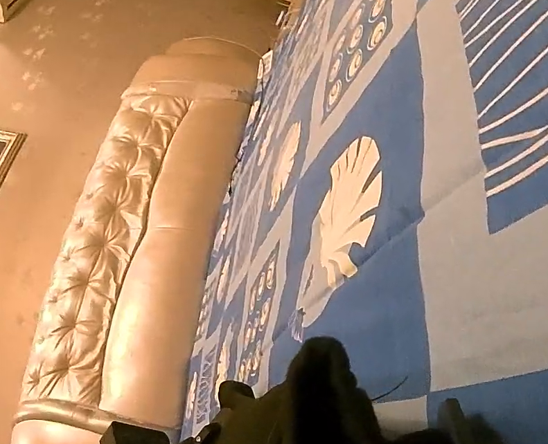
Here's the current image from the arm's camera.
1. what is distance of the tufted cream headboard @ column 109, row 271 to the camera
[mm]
1336 mm
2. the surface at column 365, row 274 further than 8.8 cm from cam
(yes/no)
yes
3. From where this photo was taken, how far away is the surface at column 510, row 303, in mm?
108 mm
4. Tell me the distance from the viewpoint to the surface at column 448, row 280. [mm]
143 mm
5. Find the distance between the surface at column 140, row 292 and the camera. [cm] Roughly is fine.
127 cm
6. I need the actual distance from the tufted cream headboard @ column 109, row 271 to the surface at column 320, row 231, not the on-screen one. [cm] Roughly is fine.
118 cm
